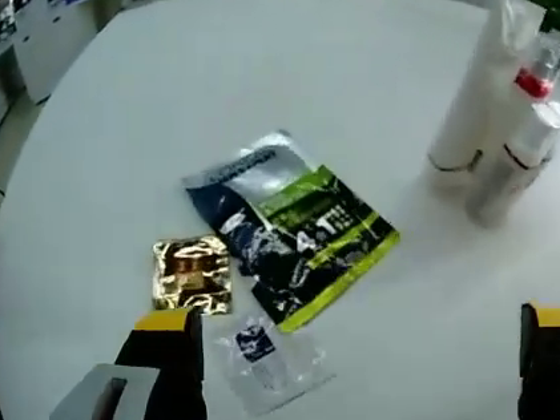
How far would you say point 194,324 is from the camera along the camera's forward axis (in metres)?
0.099

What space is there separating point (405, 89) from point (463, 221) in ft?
0.688

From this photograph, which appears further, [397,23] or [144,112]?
[397,23]

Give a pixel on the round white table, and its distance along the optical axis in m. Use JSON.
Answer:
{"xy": [166, 101], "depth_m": 0.326}

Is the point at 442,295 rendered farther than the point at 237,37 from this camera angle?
No

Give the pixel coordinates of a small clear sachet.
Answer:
(266, 355)

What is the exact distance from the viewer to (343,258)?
0.201 metres

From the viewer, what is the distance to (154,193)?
0.808 ft

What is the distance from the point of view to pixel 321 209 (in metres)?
0.226

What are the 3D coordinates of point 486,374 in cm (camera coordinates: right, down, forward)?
(13.8, 12.7, 13.8)

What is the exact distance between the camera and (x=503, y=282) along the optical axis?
0.176 m

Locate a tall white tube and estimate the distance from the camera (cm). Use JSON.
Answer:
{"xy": [479, 95], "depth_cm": 14.1}

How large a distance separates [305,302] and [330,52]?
37.2cm

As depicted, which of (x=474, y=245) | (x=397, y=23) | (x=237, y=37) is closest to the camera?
(x=474, y=245)

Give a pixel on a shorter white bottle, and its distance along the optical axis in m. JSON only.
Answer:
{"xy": [515, 160], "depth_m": 0.146}

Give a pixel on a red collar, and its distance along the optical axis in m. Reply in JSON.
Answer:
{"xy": [542, 71], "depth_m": 0.123}

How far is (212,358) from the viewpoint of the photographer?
0.169 metres

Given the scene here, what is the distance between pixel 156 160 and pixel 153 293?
137 millimetres

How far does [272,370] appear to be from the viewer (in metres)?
0.162

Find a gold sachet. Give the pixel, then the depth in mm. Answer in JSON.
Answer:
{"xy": [193, 271], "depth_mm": 203}

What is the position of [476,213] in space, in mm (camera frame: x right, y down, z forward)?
(173, 6, 206)

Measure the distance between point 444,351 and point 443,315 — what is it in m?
0.028

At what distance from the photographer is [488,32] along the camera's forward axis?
107mm
